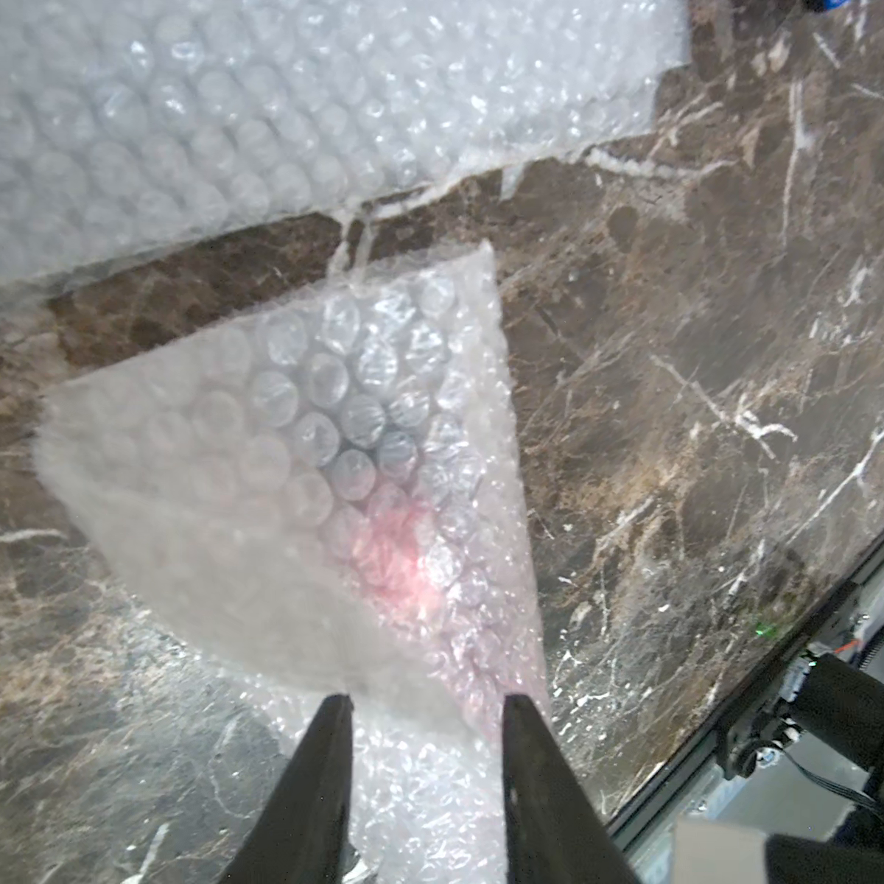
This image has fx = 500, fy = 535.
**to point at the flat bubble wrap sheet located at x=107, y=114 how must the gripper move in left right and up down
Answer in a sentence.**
Slide 7.0 cm left and 9.9 cm up.

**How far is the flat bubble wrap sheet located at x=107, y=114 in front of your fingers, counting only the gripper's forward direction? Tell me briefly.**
Roughly 6.5 cm ahead of the tips.

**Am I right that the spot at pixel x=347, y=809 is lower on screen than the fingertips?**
Yes.

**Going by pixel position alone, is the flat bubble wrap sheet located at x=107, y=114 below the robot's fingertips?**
No.

